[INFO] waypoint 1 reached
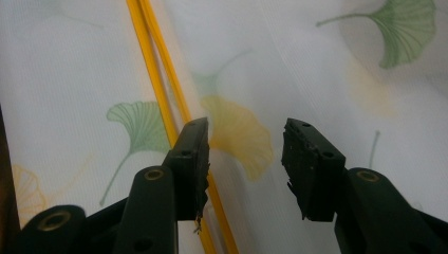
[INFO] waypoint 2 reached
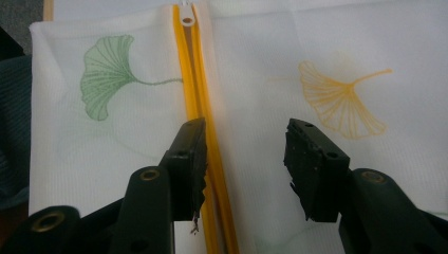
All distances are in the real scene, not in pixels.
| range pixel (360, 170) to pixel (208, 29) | 4.9in |
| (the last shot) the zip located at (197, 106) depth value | 5.0in |
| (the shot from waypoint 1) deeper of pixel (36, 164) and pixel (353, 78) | pixel (353, 78) |
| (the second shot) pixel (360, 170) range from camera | 2.7in |
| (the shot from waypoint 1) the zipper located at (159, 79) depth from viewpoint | 5.7in |
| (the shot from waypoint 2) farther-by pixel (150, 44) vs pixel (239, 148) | 1.3in |
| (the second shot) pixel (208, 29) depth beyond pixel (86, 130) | 0.9in |
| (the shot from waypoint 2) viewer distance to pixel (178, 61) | 5.6in |
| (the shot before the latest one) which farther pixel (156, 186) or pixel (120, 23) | pixel (120, 23) |
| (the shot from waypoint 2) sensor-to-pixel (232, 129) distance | 4.7in |
